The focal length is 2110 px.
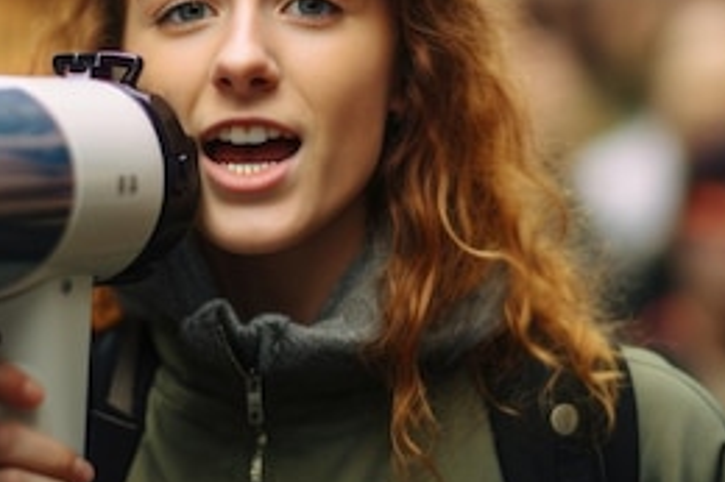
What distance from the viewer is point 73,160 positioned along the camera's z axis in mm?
1811

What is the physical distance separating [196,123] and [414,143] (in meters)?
0.29

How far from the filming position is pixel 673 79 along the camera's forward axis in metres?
6.34

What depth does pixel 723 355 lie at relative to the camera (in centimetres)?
472

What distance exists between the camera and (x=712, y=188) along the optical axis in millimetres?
4840

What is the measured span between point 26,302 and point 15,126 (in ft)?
0.68

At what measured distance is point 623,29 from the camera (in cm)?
963

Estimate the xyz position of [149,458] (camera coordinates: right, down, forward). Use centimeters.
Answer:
(-22, 23, 220)

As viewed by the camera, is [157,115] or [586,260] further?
[586,260]

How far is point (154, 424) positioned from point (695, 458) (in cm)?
55

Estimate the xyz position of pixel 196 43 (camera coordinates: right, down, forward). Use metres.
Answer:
(-0.17, -0.20, 2.14)

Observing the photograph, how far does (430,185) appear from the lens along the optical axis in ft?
7.47

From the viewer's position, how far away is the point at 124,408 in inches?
87.7

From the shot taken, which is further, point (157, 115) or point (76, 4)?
point (76, 4)

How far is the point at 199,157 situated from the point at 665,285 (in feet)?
11.9

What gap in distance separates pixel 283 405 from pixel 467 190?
1.07 ft

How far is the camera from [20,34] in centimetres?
388

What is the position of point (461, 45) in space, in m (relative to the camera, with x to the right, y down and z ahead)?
(0.11, -0.21, 2.32)

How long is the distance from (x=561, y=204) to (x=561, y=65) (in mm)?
4583

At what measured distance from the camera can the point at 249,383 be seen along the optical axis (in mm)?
2128
